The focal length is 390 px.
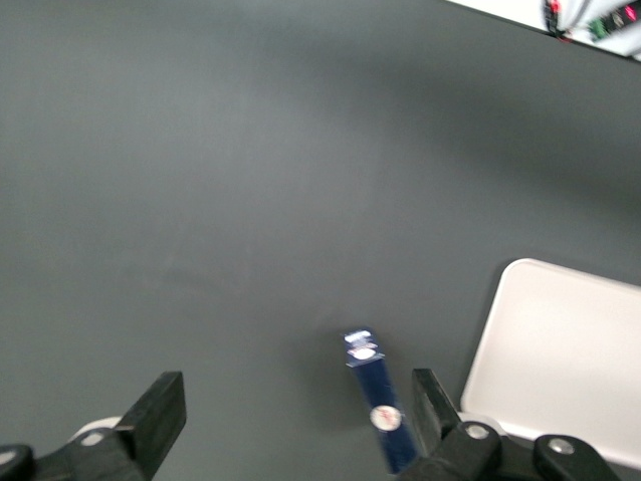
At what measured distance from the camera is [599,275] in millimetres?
574

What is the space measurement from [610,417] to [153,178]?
77.1cm

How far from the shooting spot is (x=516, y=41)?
0.53 m

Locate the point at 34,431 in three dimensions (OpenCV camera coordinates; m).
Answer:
(-0.434, 0.290, 0.589)

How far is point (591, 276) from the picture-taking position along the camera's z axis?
55.9 centimetres

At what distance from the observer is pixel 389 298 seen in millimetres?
573

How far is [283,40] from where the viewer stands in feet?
1.73

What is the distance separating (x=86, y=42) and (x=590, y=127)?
0.70 meters

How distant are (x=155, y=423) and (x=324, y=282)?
44.9cm

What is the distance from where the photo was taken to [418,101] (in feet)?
1.76

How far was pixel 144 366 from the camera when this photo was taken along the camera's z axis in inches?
22.81

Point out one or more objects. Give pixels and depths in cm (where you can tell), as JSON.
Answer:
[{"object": "tray", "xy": [561, 350], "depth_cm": 57.8}, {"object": "cookie box", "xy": [379, 402]}]

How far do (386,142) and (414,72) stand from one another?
0.10 m

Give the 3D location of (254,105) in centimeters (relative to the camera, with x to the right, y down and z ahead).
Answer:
(-9.0, -18.4, 53.6)

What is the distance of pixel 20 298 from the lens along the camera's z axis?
567mm
